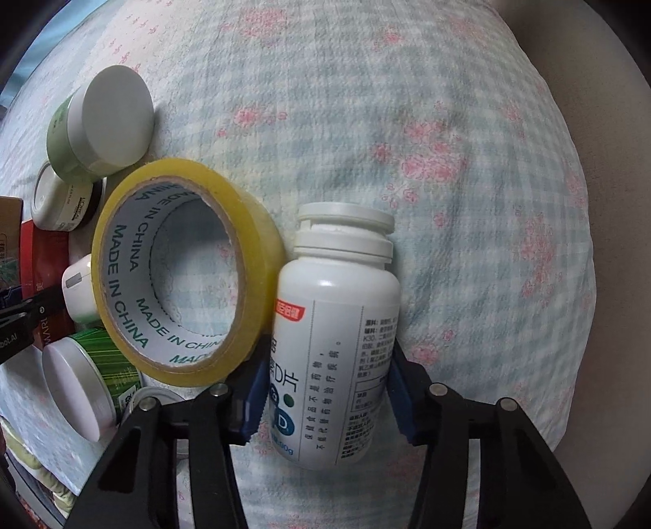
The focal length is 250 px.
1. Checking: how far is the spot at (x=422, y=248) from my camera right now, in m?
About 0.107 m from the camera.
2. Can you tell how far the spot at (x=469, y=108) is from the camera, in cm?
Depth: 10.0 cm.
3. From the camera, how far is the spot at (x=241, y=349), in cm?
Its depth is about 8.1 cm.
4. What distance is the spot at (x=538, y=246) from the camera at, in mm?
That's 107 mm.
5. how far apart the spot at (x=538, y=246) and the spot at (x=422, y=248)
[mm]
The distance is about 82 mm.
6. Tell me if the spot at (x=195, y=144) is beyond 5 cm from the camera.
yes
